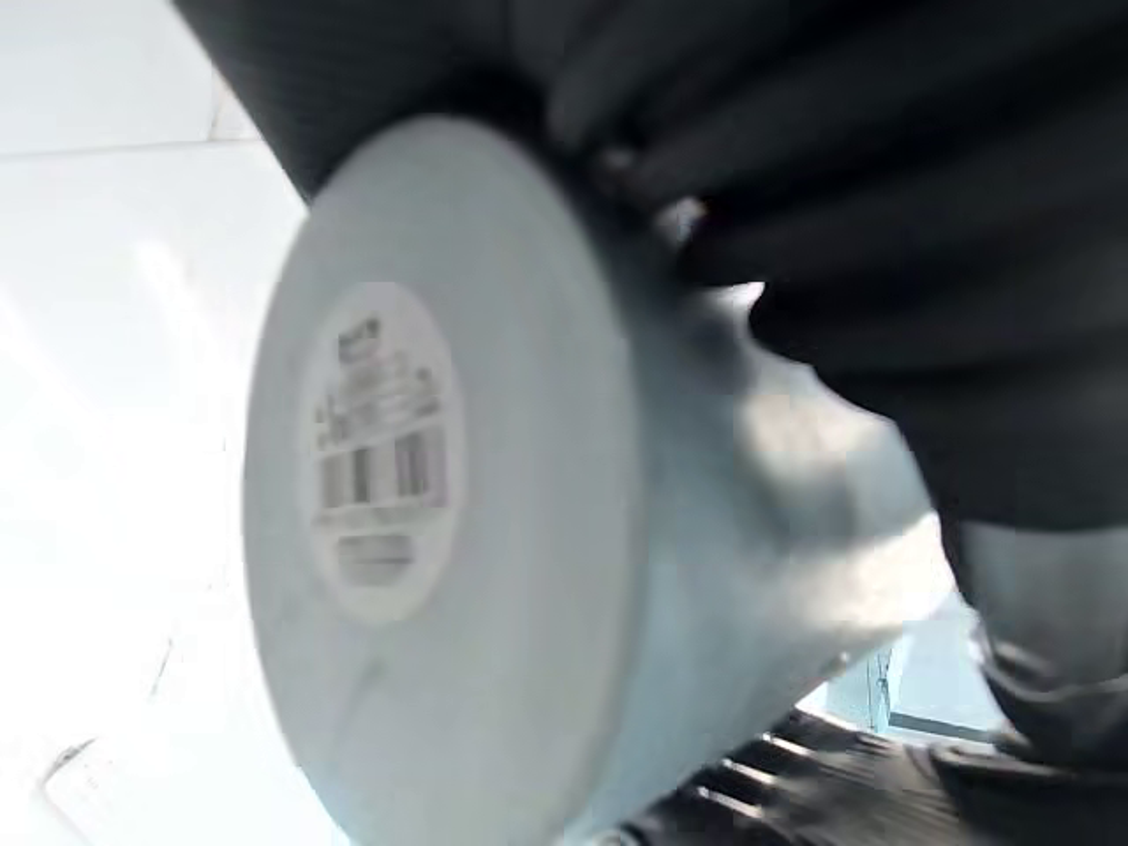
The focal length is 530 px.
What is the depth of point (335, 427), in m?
0.093
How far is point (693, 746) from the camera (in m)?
0.077
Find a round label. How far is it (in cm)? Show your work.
Pixel: (381, 450)
Endpoints: (381, 282), (381, 623)
Span in the image = 623 - 282 = 341 px
Actual span ~ 5.4 cm
Depth = focal length * actual span / span in the image = 530 * 5.4 / 341 = 8.4 cm
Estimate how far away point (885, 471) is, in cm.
8.5
